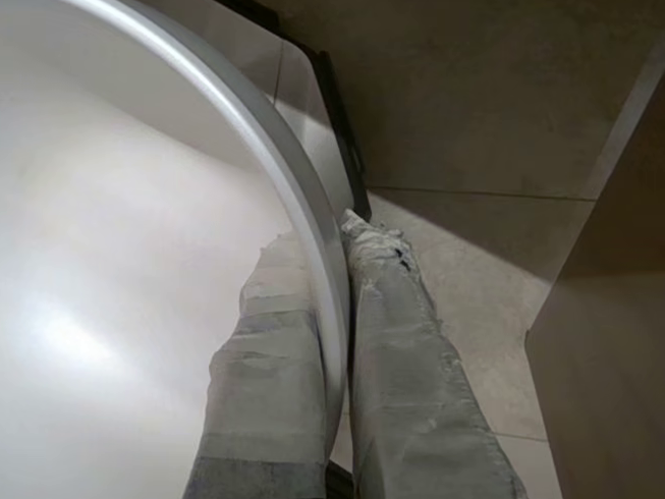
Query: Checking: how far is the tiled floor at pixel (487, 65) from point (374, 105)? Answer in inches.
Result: 5.5 inches.
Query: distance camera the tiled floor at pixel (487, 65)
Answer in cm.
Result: 81.4 centimeters.
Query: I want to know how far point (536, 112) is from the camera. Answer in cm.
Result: 81.5 centimeters.
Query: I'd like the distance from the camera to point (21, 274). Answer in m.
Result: 0.156 meters.
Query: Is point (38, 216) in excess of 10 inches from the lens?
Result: Nope.
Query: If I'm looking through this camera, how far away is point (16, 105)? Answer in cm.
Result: 13.8 centimeters.
